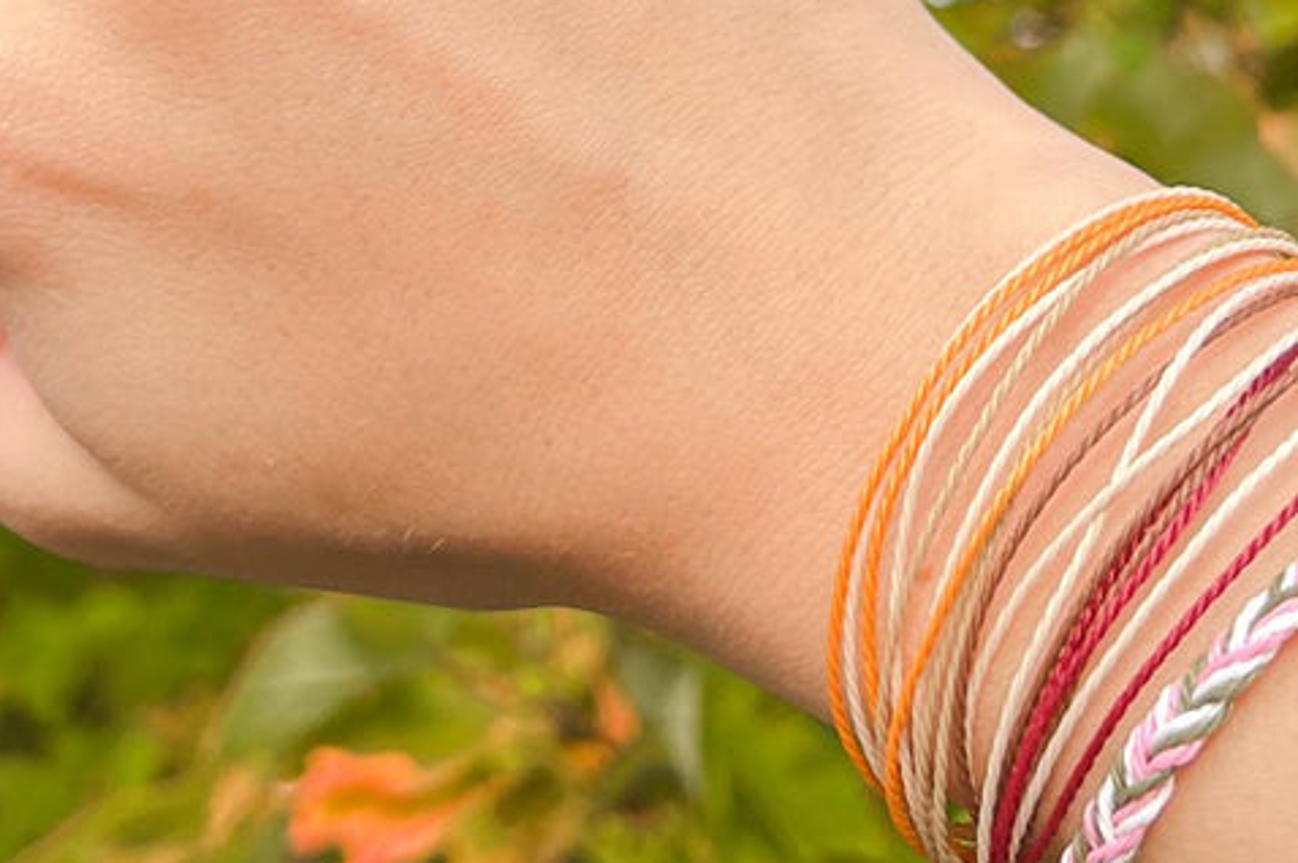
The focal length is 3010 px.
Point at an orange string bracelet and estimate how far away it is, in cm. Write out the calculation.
Location: (927, 413)
Edge pixels: (835, 723), (1144, 196)
Size in pixels = √((1144 − 835)² + (723 − 196)²) = 611 px
Actual size ≈ 4.7 cm
Depth = focal length × actual size ÷ size in pixels = 3010 × 4.7 ÷ 611 = 23.2 cm
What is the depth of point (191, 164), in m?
0.242
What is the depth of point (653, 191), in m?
0.242
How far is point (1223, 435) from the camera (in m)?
0.222
